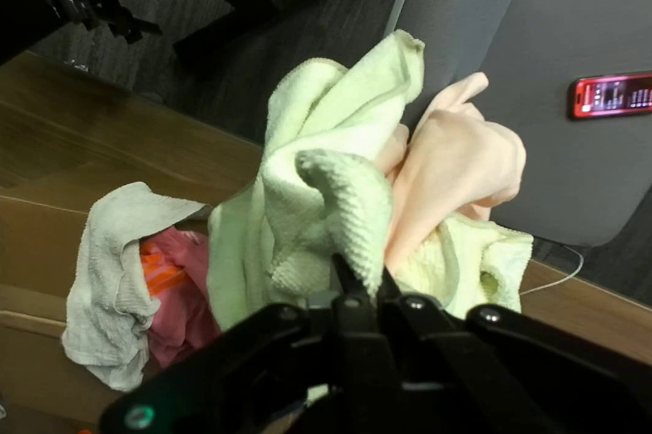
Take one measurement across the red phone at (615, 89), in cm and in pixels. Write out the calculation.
Real span ≈ 7.5 cm
Endpoints: (614, 75), (618, 116)
Span in pixels = √((618 − 614)² + (116 − 75)²) = 41 px
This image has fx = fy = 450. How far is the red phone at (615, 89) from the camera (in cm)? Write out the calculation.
Depth = focal length × real span / span in pixels = 450 × 7.5 / 41 = 82.3 cm
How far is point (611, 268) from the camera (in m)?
1.49
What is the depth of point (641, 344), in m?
0.82
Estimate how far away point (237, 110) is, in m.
1.53
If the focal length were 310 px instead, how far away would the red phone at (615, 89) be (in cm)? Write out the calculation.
Depth = focal length × real span / span in pixels = 310 × 7.5 / 41 = 56.7 cm
